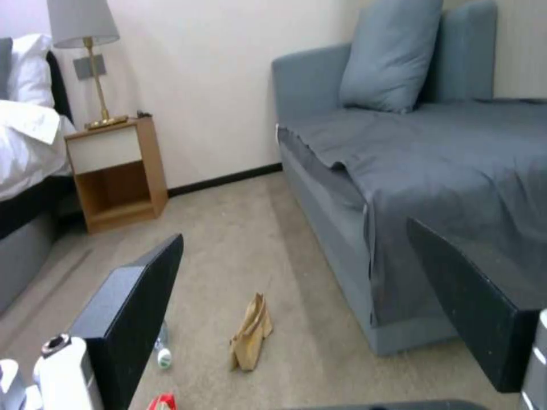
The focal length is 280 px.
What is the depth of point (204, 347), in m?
0.76
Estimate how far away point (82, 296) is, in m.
1.08
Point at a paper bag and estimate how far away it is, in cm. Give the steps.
Position in the image: (251, 336)
Edge pixels: (239, 328), (264, 339)
Apparent span = sqrt((264 - 239)**2 + (339 - 328)**2) = 27 px
Physical span ~ 7.0 cm
Distance = focal length * physical span / apparent span = 280 * 7.0 / 27 = 72.6 cm
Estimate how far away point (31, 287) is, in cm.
120.2
